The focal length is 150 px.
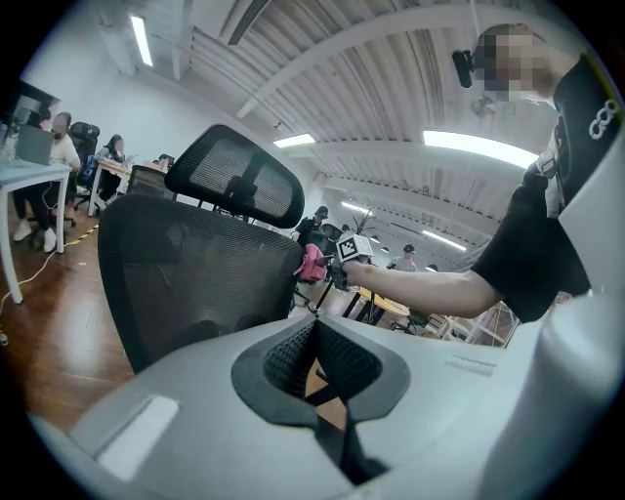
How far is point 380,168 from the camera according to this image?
287.0 centimetres

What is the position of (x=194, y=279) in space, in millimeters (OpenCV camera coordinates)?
(-249, 69, 253)

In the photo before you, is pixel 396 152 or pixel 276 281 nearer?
pixel 276 281

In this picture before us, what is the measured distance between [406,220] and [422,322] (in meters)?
3.020

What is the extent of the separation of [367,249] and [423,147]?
2359 millimetres

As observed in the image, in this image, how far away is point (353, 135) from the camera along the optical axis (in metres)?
2.292

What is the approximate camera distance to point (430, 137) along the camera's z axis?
95.4 centimetres

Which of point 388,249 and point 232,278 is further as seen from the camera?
point 388,249

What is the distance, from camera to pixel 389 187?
11.008 ft

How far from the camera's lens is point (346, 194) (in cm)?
477.1

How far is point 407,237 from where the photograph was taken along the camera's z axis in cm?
432.5

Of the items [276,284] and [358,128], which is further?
[358,128]

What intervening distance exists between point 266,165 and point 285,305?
429mm

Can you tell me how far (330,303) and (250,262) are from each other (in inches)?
96.79

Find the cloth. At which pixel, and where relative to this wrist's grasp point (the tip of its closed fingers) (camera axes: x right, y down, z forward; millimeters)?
[312,262], offset (-13, 1, 407)

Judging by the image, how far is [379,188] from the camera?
352.0cm

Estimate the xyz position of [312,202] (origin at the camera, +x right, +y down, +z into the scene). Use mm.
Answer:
(-81, -1493, 4837)

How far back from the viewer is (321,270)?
0.508 m
